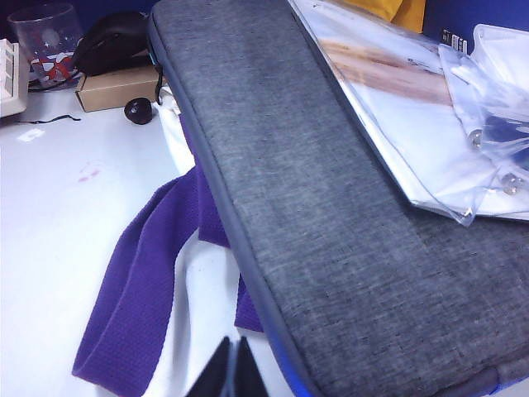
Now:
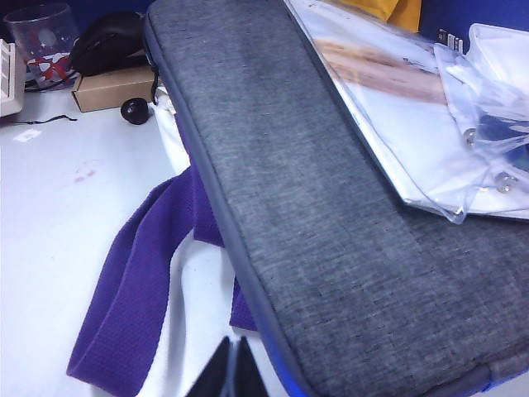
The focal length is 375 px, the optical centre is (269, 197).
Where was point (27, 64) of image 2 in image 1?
[31, 64]
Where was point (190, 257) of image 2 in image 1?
[195, 257]
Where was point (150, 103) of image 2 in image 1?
[153, 103]
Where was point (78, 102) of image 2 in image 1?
[82, 102]
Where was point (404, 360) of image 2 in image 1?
[412, 362]
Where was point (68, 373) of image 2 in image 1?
[73, 373]
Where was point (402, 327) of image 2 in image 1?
[410, 329]
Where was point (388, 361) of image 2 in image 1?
[396, 363]
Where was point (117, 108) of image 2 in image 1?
[121, 108]
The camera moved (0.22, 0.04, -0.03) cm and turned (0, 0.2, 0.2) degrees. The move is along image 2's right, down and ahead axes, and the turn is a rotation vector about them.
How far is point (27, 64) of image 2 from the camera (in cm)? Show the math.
Match in image 1: (31, 64)
Lens distortion: small
Corrected for the turn = (31, 64) rotated by (0, -0.2, -0.2) degrees = (29, 65)
Disparity in x = 29 - 27 = 2 px, too small to triangulate
Depth ≈ 49.8 cm
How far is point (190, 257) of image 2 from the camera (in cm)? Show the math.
Match in image 1: (195, 257)
Lens distortion: small
Corrected for the turn = (195, 257) rotated by (0, -0.2, -0.2) degrees = (194, 257)
Disparity in x = 194 - 190 = 4 px, too small to triangulate
Depth ≈ 26.9 cm
